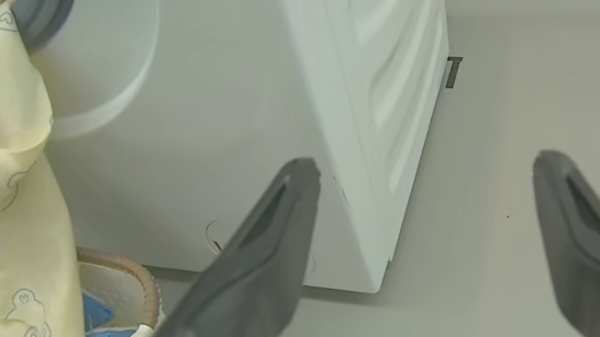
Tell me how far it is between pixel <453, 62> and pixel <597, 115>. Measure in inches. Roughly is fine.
They're about 9 in apart.
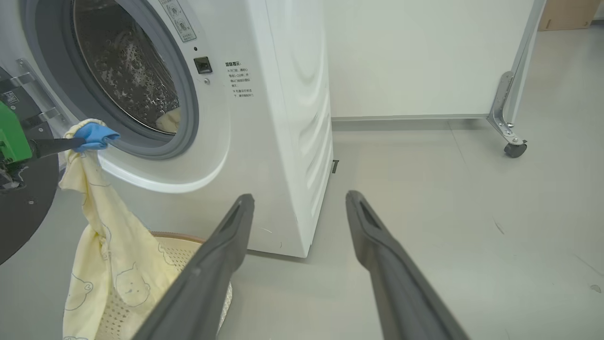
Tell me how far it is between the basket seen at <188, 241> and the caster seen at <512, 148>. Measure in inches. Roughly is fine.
They're about 39 in apart.
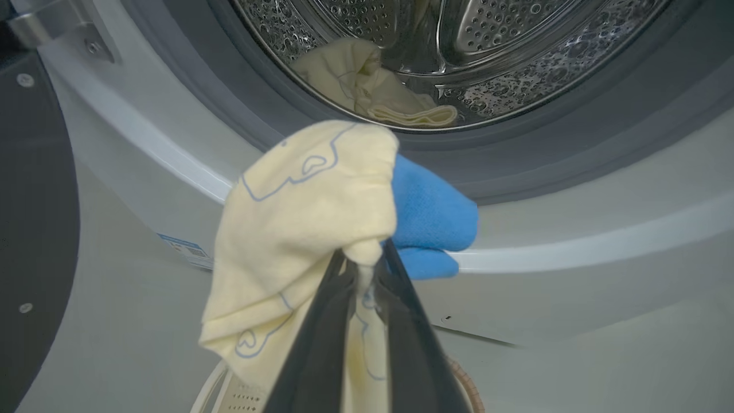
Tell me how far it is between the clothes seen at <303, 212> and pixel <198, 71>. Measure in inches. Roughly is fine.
They're about 5 in apart.
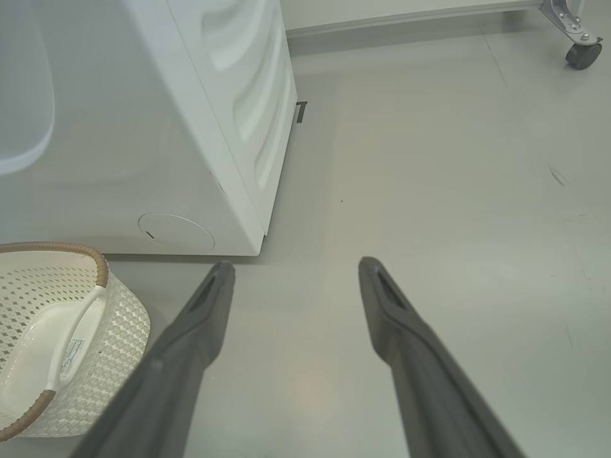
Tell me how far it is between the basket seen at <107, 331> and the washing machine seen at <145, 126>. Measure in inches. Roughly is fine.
They're about 9 in apart.
